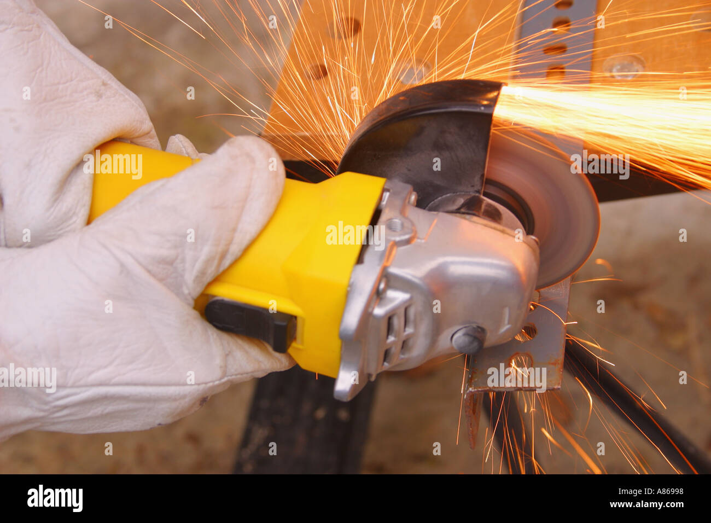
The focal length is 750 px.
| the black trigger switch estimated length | 0.04 metres. |
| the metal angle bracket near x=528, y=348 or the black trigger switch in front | The black trigger switch. |
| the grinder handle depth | 0.31 metres. |
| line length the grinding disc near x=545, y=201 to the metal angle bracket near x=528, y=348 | 0.07 metres. |
